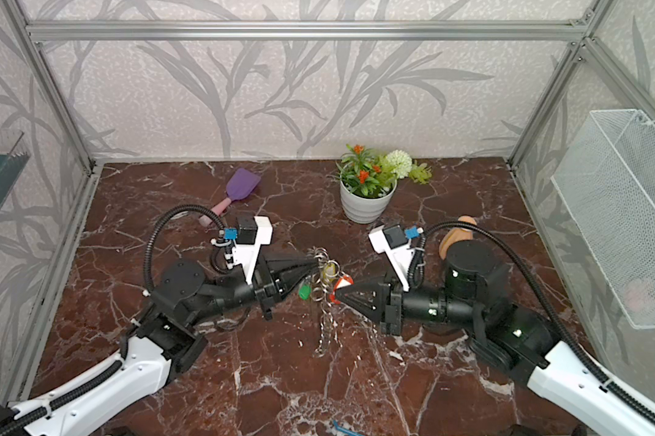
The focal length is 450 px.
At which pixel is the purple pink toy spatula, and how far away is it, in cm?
(242, 183), 117.5 cm
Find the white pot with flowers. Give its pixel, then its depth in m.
(367, 183), 0.992 m
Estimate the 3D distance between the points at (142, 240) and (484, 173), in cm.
90.4
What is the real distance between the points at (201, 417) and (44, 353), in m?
0.347
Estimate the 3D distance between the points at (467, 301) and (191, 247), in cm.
66.1
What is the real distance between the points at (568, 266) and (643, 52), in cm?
48.7
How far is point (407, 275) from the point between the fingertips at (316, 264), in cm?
13.5
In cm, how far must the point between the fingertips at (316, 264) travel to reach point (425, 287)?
15.6
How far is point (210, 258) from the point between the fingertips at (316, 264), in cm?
15.7
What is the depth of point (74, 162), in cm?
122.6
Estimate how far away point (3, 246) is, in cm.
92.1
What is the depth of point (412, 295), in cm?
61.1
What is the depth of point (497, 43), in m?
1.013
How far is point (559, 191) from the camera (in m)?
0.907
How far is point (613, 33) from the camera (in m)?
0.919
